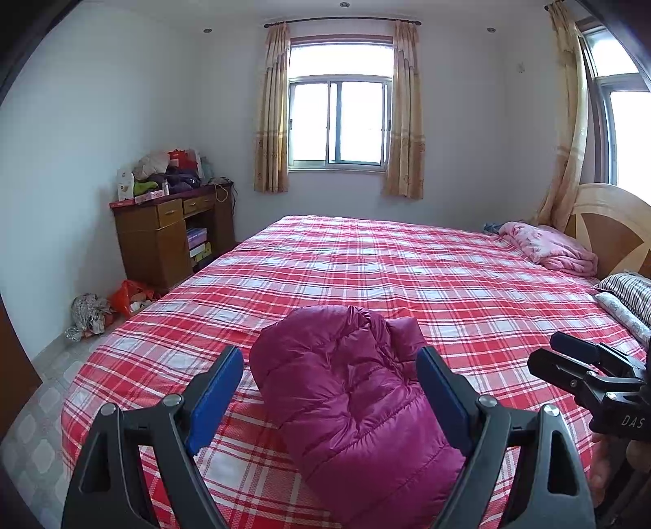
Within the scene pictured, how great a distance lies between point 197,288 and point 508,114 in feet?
9.405

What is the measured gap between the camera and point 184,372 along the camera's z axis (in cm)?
34.2

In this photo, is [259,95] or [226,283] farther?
[259,95]

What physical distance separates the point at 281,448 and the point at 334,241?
0.885 m

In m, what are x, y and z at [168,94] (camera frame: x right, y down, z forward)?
(-1.530, -1.801, 1.535)

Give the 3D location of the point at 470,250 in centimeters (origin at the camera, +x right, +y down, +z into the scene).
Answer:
(65.7, -14.2, 102.0)

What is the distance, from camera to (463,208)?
6.773 ft

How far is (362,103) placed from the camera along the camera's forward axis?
194.0 centimetres

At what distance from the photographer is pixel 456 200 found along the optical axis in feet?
6.727

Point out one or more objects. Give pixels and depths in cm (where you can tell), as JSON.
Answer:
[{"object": "red-and-white plaid bedspread", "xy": [407, 269], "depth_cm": 79.5}, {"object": "wooden headboard", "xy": [610, 228]}]

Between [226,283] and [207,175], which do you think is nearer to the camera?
[226,283]

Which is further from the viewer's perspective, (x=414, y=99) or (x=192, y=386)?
(x=414, y=99)

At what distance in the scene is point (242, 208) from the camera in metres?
2.439

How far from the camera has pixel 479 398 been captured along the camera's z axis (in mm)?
74

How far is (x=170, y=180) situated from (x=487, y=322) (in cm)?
213.7

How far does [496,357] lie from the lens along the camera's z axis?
0.388 metres

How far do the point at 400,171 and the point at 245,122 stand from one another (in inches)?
63.10

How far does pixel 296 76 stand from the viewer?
185.8cm
